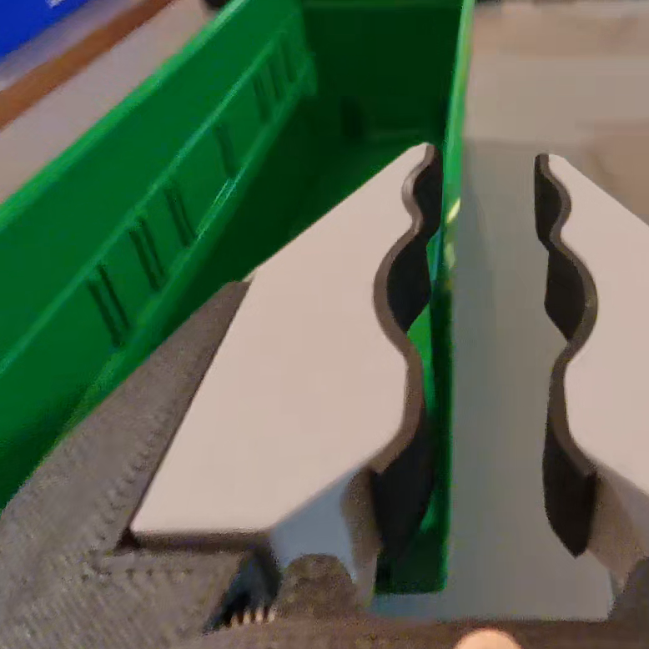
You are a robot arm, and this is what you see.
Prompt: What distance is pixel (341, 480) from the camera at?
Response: 0.073 meters

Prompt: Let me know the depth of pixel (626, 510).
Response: 0.066 meters

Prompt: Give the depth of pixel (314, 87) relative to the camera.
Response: 0.368 meters

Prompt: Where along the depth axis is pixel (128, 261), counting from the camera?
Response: 0.210 meters

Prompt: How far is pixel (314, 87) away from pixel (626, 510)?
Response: 0.339 meters

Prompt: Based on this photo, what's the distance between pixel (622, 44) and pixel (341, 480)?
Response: 0.501 meters

